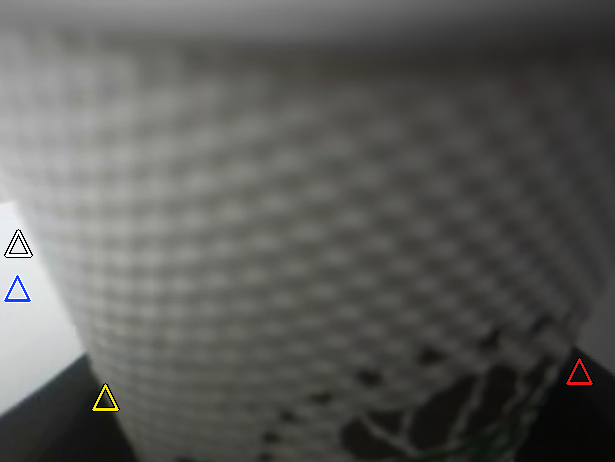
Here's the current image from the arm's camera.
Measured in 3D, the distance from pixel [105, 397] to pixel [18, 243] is 5 in.
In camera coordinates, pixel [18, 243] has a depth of 8 in.
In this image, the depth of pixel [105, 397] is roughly 4 in.
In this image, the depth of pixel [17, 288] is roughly 8 in.
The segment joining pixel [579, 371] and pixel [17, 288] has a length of 6 in.
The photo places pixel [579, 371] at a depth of 4 in.
